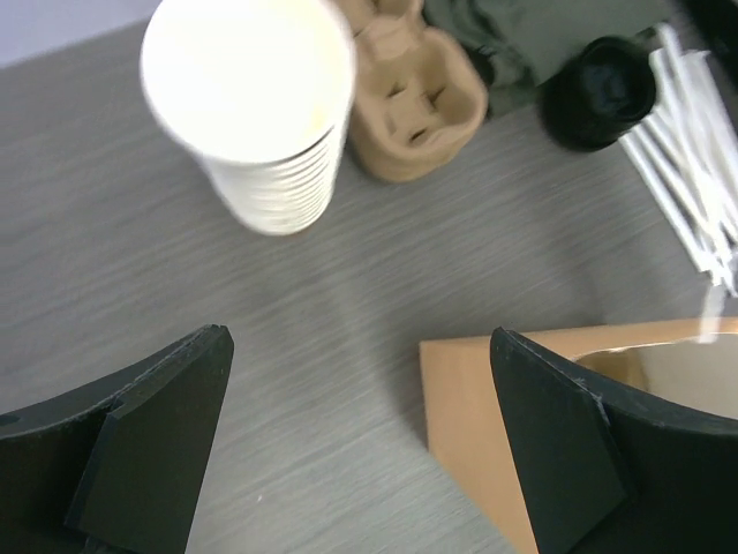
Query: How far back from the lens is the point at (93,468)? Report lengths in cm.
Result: About 7.4 cm
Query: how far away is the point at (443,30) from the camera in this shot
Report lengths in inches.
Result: About 18.1 in
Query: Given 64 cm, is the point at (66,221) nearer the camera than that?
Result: Yep
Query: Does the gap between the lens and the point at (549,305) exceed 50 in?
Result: Nope
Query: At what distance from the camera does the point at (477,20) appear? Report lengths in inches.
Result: About 18.1 in
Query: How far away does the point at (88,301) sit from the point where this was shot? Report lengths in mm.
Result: About 423 mm
